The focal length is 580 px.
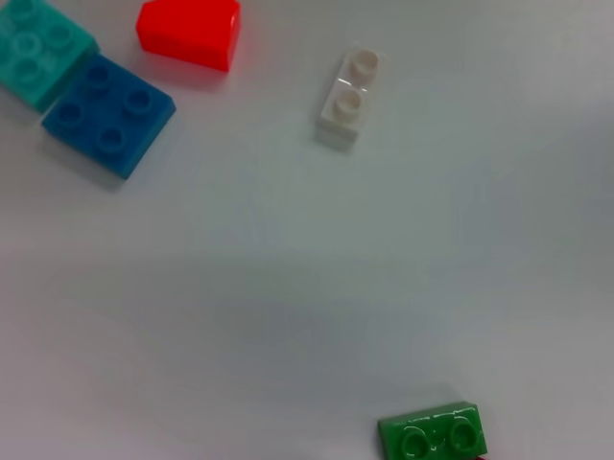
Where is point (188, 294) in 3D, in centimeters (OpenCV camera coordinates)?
(-3.8, 2.1, 19.7)

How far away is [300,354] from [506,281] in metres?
0.08

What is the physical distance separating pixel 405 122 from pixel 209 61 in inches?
2.92

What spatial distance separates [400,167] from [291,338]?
0.240 feet

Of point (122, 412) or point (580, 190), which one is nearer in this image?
point (122, 412)

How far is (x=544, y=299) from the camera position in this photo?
207 millimetres

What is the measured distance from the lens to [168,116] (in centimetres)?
20.6

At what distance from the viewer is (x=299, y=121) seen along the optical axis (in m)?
0.21

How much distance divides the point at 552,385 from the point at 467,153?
0.283ft

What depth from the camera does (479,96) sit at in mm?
221

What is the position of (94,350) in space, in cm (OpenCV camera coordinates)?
(-6.7, 3.8, 19.1)

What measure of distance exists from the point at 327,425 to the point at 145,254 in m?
0.08

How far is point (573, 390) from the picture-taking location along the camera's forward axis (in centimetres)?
20.2

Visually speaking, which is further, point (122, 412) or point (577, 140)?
point (577, 140)

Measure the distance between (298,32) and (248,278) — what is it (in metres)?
0.10

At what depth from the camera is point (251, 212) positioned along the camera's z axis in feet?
0.67

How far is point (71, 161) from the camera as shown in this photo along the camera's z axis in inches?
7.98

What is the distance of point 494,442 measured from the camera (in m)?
0.20

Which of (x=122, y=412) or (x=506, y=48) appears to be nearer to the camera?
(x=122, y=412)

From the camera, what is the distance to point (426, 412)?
0.19 m

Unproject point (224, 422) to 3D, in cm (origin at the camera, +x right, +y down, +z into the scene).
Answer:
(-2.5, 6.1, 19.0)
